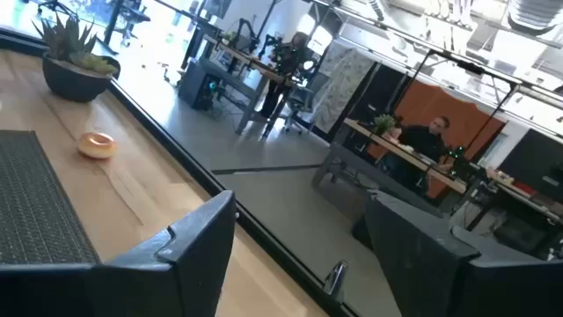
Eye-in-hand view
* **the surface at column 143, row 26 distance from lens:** 3.81 metres
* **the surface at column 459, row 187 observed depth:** 2.23 metres
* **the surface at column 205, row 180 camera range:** 0.46 metres
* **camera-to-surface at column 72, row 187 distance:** 0.32 metres
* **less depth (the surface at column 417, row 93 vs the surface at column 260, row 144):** the surface at column 417, row 93
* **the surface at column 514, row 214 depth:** 2.43 metres
